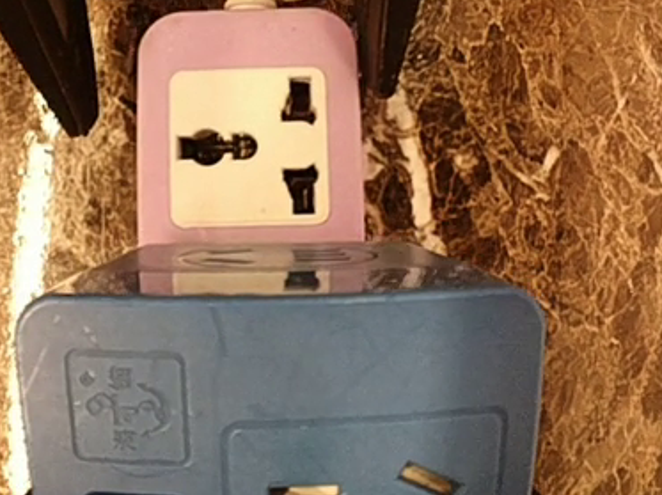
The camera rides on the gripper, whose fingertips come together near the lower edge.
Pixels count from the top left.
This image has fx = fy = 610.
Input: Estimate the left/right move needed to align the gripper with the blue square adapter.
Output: left by 0.3 centimeters
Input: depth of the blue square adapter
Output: 6.0 centimeters
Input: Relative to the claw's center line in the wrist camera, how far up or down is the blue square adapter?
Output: up by 3.8 centimeters
